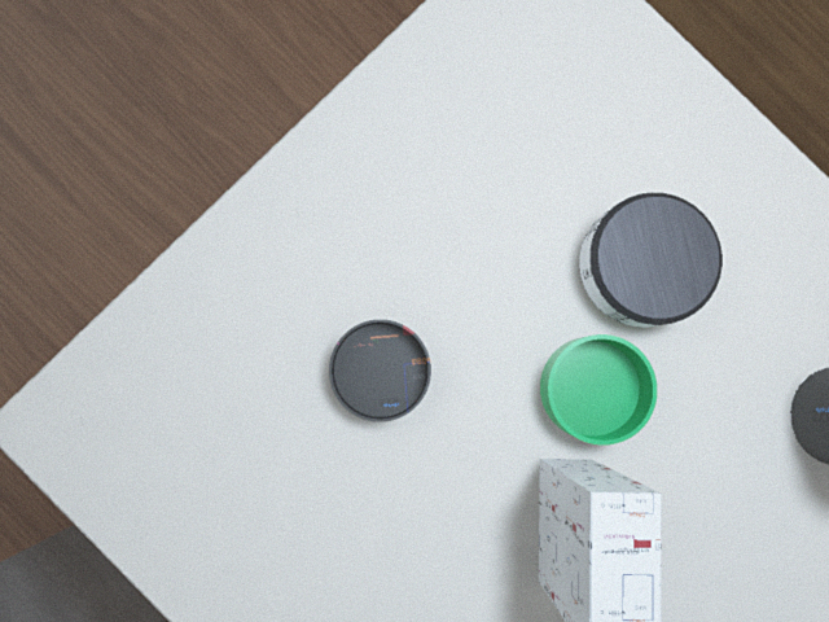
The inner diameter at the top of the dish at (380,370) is 6 centimeters.
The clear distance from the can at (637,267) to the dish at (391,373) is 11 centimeters.
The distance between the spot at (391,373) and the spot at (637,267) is 17 centimeters.
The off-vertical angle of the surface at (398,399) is 90°.
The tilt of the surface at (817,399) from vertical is 0°.
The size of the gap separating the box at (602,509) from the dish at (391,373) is 9 centimeters.
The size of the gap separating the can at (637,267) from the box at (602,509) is 9 centimeters.
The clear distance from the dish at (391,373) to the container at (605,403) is 7 centimeters.
